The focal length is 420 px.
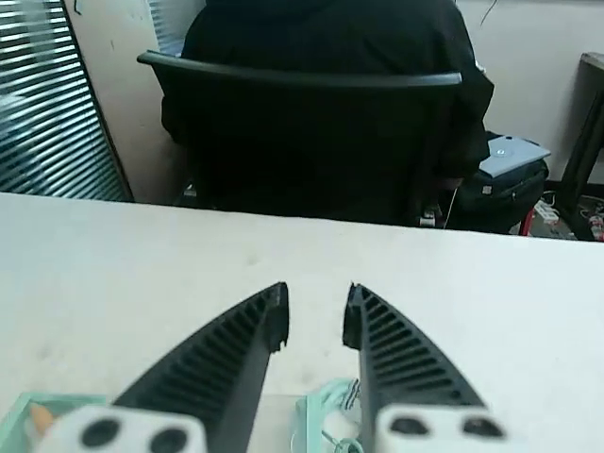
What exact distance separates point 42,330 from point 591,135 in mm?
2163

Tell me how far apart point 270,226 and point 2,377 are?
31.1 cm

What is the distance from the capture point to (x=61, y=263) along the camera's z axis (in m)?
0.468

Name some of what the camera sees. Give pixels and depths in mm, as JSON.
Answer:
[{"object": "dark office chair", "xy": [311, 132], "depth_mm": 641}]

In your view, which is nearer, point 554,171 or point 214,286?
point 214,286

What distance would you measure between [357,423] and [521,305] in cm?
22.6

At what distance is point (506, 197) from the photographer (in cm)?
127.2

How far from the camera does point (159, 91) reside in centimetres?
137.6

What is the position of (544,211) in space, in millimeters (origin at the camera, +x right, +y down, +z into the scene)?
(1082, -69, 1988)

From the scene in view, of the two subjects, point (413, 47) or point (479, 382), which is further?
point (413, 47)

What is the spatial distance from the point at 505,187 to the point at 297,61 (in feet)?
2.803

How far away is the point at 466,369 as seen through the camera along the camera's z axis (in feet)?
1.197

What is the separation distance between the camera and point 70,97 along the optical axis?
1005 millimetres

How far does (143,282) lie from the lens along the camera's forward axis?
44.7 centimetres

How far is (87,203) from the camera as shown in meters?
0.580

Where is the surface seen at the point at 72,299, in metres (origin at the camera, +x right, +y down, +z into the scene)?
(-0.236, 0.072, 0.421)

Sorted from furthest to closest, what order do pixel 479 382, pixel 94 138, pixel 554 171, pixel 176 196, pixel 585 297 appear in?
pixel 554 171
pixel 176 196
pixel 94 138
pixel 585 297
pixel 479 382

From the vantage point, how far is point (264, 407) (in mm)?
327
